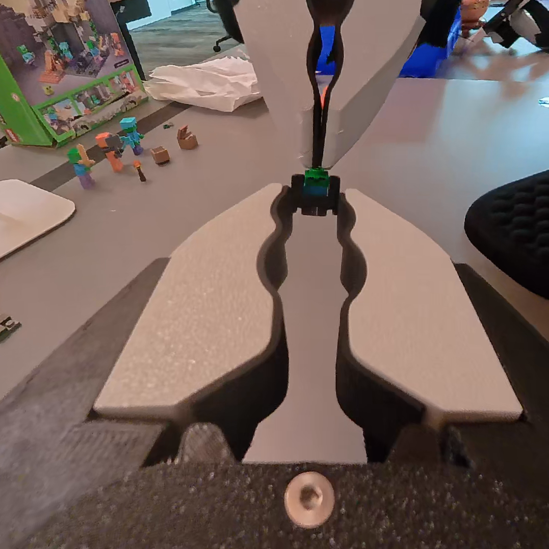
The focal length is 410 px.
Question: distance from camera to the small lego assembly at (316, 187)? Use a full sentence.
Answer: By my estimate, the small lego assembly at (316, 187) is 12.8 cm from the camera.

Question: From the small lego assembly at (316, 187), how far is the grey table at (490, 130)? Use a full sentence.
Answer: The Euclidean distance from the small lego assembly at (316, 187) to the grey table at (490, 130) measures 40.3 cm.

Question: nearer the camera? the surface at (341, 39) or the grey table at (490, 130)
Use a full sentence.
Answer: Comparing how far the surface at (341, 39) and the grey table at (490, 130) are from the camera, the nearer is the surface at (341, 39).

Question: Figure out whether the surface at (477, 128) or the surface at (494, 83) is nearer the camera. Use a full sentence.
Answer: When the surface at (494, 83) and the surface at (477, 128) are compared by distance to the camera, the closer is the surface at (477, 128).

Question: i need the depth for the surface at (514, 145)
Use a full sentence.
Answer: The distance between the camera and the surface at (514, 145) comes out to 39.3 cm.

